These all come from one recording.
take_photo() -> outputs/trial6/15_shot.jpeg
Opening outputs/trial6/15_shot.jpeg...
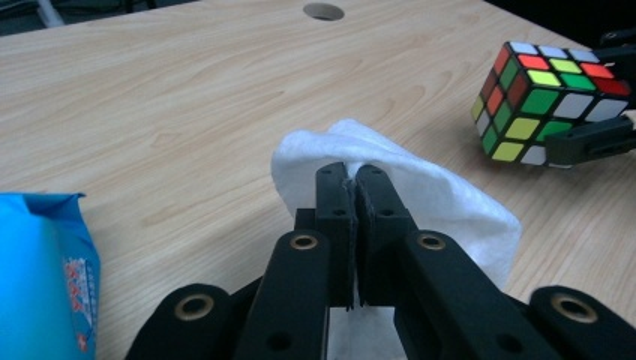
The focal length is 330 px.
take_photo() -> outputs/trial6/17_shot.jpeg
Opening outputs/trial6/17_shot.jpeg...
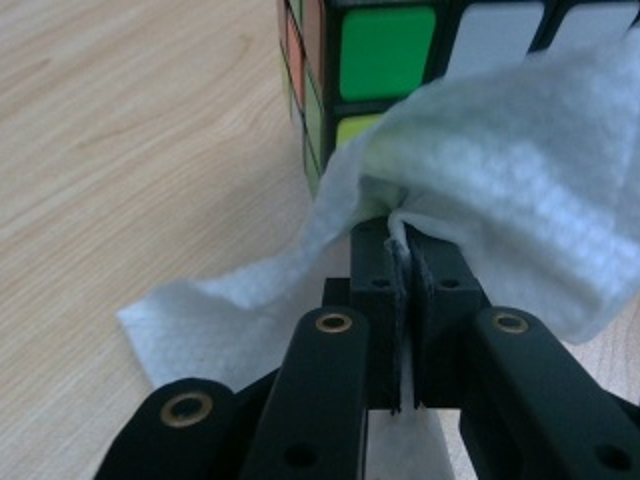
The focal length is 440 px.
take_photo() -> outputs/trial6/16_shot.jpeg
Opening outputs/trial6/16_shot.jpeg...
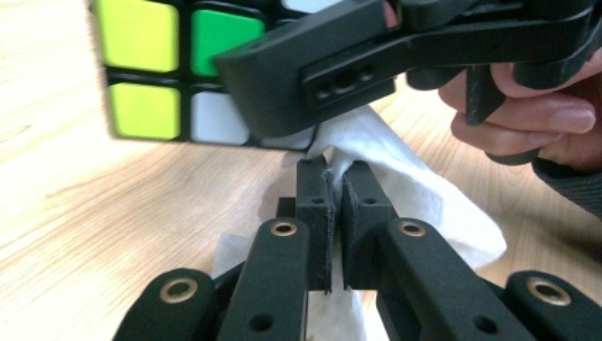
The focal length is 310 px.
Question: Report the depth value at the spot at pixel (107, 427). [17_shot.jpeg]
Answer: Approximately 13.5 centimeters.

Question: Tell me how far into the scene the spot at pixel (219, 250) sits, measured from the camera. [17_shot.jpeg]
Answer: 16.4 centimeters or so.

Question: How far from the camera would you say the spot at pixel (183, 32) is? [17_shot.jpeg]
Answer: Depth: 22.9 centimeters.

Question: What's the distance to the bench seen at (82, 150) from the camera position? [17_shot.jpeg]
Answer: About 18.9 centimeters.

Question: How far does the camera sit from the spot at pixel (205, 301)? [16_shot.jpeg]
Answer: Roughly 6.4 centimeters.

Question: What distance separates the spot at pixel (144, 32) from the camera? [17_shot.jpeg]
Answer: 22.9 centimeters, roughly.

